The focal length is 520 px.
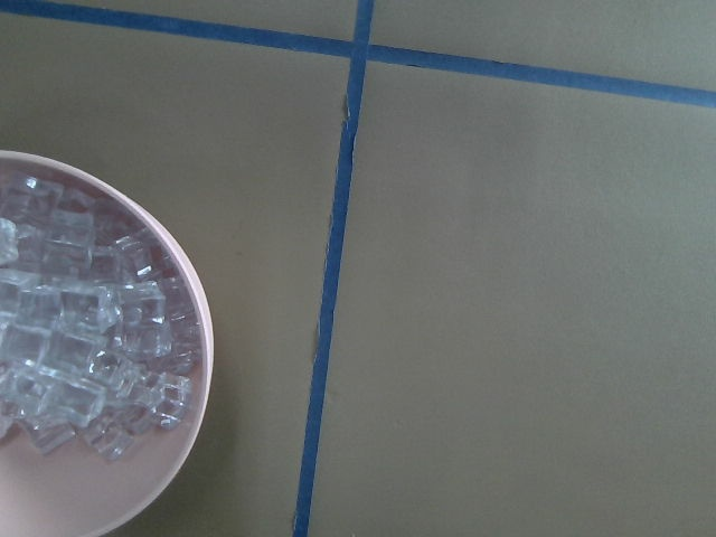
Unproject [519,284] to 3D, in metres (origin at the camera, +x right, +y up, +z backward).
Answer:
(0.108, -0.012, -0.350)

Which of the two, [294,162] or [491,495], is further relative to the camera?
[491,495]

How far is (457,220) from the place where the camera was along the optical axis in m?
0.344

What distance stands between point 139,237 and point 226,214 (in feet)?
0.222

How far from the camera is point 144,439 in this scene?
0.313 m

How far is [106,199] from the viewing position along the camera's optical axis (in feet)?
0.899

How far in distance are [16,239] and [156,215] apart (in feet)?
0.274

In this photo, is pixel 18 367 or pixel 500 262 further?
pixel 500 262

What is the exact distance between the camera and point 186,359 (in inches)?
11.76

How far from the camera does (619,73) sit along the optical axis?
1.103ft

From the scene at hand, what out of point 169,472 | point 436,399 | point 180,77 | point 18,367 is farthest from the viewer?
point 436,399

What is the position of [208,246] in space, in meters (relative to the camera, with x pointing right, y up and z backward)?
(-0.100, 0.013, -0.342)

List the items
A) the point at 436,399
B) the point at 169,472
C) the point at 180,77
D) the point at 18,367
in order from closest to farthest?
1. the point at 169,472
2. the point at 18,367
3. the point at 180,77
4. the point at 436,399

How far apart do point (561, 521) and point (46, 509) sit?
33.5 cm

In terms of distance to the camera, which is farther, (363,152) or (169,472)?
(363,152)

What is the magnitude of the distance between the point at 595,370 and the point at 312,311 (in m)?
0.199

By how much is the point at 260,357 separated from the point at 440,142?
187 mm

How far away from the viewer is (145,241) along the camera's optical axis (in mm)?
286

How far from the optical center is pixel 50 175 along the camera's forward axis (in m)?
0.257

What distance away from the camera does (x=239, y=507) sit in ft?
1.187

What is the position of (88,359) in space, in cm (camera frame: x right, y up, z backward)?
(-15.1, -5.2, -29.0)

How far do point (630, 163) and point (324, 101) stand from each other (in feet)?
0.675

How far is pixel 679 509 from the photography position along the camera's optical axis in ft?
1.210
